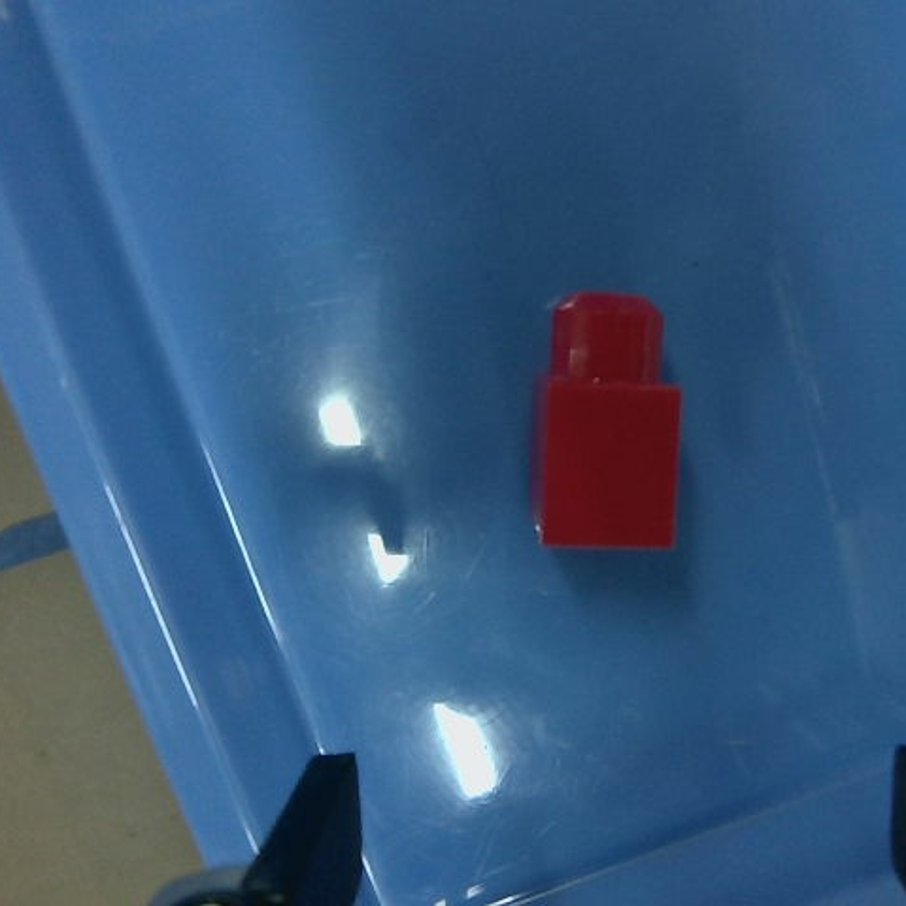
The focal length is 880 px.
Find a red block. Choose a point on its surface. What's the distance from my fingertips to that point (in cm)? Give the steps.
Where the fingertips would meet: at (620, 770), depth ≈ 16.0 cm
Red block: at (608, 414), depth ≈ 19.6 cm
Forward = object depth − fingertip depth = 19.6 − 16.0 = 3.6 cm
Right of the fingertips ≈ 0.0 cm
Down from the fingertips ≈ -6.7 cm
Total distance = √(forward² + right² + down²) = √(3.6² + 0.0² + (-6.7)²) = 7.6 cm
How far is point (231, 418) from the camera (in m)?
0.21
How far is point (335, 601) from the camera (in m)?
0.23
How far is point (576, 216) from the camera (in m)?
0.22
